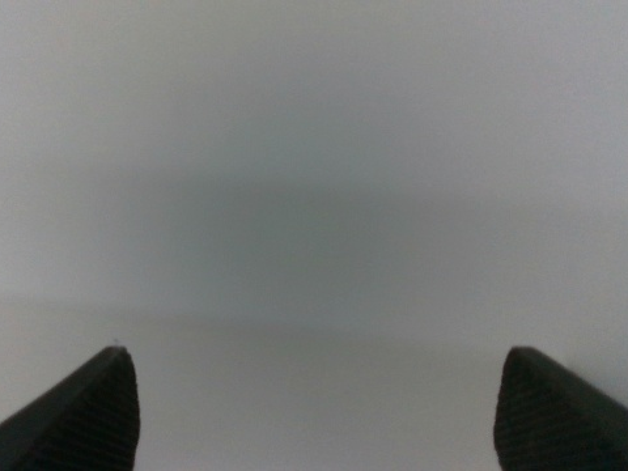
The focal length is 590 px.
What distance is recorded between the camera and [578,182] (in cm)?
54.3

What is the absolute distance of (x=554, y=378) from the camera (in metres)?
0.102

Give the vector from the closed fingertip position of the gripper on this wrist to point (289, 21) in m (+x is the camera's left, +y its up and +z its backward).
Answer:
(0.022, 0.214, -0.387)

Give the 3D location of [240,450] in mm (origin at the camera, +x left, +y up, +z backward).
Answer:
(67, -194, -534)

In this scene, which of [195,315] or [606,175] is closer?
[606,175]

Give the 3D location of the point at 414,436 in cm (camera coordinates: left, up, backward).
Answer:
(-9.5, -19.1, -57.0)

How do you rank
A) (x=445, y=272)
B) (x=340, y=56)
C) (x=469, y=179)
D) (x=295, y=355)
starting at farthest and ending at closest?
(x=295, y=355), (x=445, y=272), (x=469, y=179), (x=340, y=56)

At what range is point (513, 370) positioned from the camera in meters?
0.116

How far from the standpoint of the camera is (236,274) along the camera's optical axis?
63.3 cm

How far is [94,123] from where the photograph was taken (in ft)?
1.860

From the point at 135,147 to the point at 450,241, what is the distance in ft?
1.056

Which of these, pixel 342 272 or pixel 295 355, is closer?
pixel 342 272

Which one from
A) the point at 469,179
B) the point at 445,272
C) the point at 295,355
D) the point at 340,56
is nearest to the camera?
the point at 340,56

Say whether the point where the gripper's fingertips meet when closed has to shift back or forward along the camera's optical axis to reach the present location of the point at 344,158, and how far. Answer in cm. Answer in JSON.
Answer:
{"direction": "forward", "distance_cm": 43.9}

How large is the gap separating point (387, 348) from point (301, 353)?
95 millimetres

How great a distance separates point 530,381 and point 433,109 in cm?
45.0

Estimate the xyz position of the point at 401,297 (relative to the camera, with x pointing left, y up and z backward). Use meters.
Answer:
(-0.090, -0.065, -0.622)

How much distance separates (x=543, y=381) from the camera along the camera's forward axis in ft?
0.335

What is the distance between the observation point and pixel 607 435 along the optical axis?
85 millimetres

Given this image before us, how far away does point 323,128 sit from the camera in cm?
54.6

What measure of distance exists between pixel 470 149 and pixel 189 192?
273 millimetres

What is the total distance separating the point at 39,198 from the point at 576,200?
20.86 inches

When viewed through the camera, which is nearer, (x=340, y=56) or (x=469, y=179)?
(x=340, y=56)

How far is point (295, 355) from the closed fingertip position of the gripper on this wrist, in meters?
0.546

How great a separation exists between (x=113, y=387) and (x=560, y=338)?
1.966 ft

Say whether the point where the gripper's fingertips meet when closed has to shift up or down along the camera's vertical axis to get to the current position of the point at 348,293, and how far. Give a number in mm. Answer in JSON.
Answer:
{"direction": "down", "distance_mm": 30}

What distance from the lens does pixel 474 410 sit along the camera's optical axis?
0.613 meters
